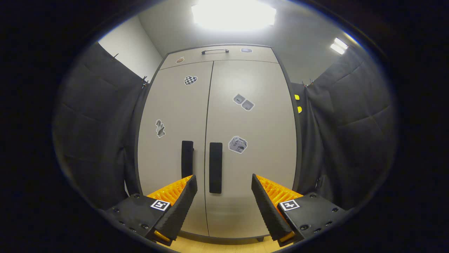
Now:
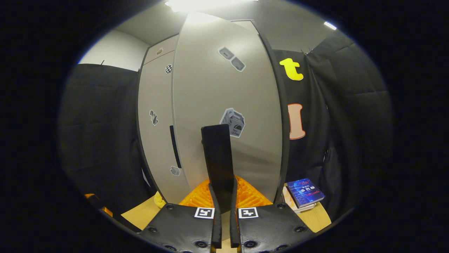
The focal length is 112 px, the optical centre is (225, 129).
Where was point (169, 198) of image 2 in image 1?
hidden
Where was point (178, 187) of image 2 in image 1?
hidden
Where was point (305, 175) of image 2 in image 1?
hidden
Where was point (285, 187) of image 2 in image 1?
hidden
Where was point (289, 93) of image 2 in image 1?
hidden
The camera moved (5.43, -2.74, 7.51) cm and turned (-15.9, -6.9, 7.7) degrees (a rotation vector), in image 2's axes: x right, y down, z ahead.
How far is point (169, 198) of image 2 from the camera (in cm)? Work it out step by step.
Match in image 1: hidden, so can't triangulate
Depth by eye ~ 17.9 cm
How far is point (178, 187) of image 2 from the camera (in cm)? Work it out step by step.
Match in image 1: hidden, so can't triangulate
Depth by eye ~ 17.1 cm
